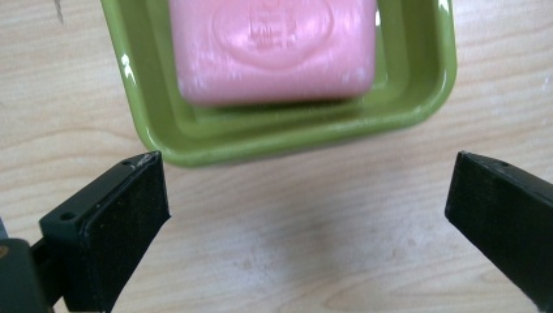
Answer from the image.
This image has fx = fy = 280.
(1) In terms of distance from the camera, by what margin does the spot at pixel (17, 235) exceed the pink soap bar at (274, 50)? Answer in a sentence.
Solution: The spot at pixel (17, 235) sits 6.4 centimeters further back.
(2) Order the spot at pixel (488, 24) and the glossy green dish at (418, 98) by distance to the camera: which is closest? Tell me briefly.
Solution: the glossy green dish at (418, 98)
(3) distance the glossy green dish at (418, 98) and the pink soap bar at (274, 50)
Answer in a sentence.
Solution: The distance is about 6.3 centimeters.
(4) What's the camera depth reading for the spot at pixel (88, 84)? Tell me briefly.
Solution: 14.9 centimeters.
